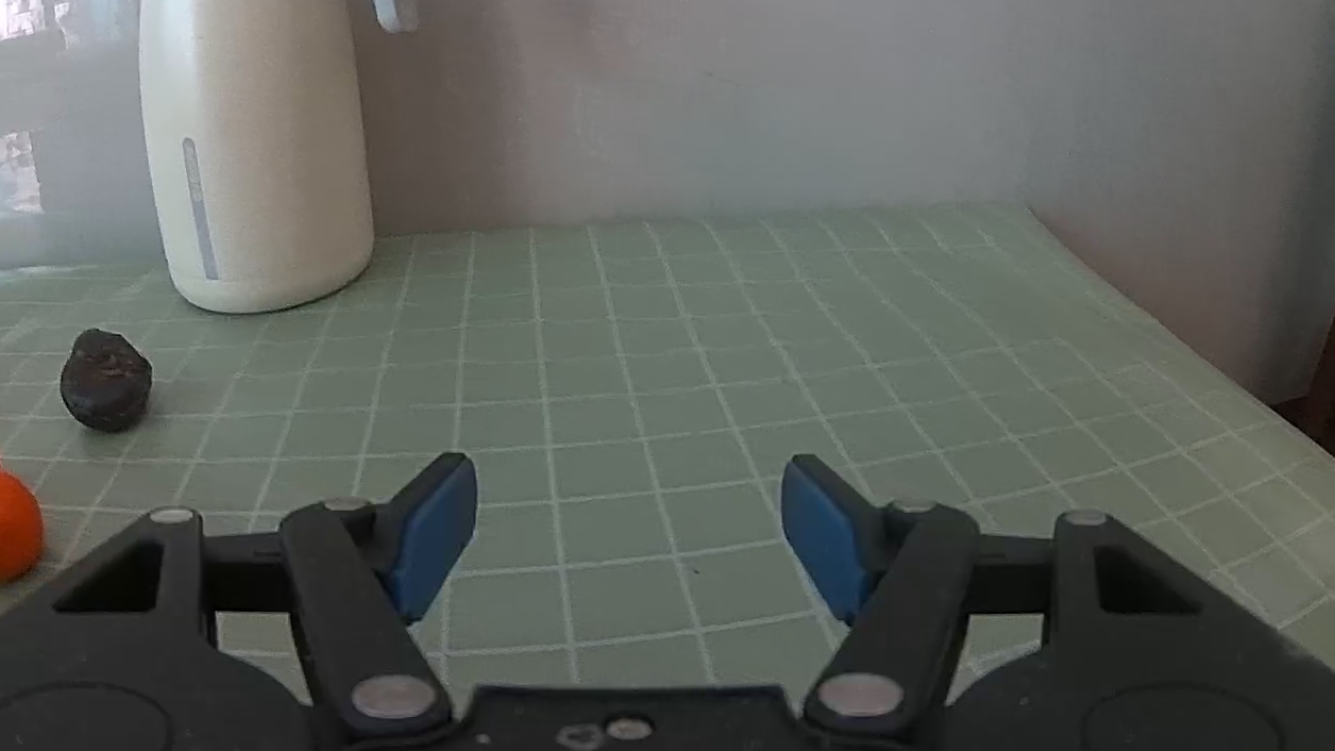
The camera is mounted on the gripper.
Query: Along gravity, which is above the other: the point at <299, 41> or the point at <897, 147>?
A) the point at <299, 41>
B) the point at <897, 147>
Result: A)
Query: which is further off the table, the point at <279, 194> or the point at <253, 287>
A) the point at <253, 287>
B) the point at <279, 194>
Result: B)
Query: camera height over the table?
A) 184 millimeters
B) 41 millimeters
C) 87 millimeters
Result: A)
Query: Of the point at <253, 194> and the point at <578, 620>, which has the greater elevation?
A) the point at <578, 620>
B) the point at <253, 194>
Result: B)
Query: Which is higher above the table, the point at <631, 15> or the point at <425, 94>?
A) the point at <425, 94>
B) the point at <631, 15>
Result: B)
